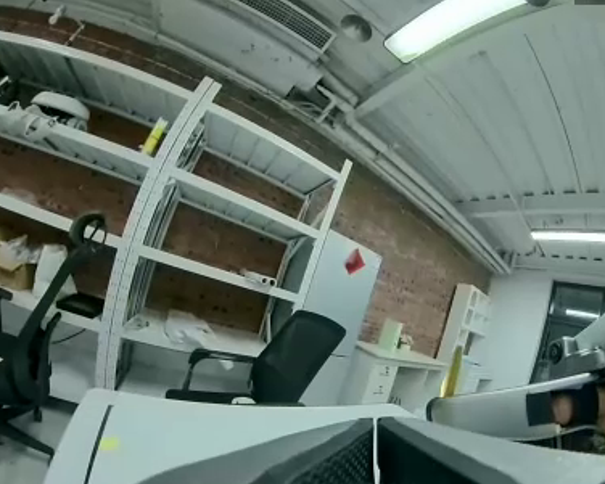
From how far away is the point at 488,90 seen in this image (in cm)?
146.0

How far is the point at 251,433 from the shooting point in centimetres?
37.1

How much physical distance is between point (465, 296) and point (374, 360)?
2127mm

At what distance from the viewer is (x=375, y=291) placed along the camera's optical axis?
263.4 cm

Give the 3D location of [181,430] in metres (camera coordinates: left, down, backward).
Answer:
(0.222, 0.290, -0.326)

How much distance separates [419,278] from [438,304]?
62.9 centimetres

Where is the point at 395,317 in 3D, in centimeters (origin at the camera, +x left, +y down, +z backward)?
(-111.8, 91.4, -273.1)

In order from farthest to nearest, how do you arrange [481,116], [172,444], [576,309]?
[576,309]
[481,116]
[172,444]

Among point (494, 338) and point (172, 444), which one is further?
point (494, 338)

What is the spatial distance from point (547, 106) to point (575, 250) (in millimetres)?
2760

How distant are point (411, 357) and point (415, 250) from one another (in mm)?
1398

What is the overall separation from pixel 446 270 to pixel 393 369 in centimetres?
197.3

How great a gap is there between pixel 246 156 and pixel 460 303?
331.8 centimetres

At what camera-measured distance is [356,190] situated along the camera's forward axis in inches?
101.72

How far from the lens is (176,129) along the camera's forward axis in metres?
1.320

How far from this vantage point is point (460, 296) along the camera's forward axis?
3.059 meters

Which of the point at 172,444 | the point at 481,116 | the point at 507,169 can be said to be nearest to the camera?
the point at 172,444

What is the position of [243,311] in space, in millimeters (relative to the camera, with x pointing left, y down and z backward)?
(509, 563, -2041)

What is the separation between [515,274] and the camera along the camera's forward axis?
11.171ft

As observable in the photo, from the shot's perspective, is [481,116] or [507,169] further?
[507,169]

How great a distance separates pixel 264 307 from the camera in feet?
6.900

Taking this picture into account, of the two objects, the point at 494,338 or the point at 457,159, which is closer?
the point at 457,159

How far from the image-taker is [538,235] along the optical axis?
6.706 feet
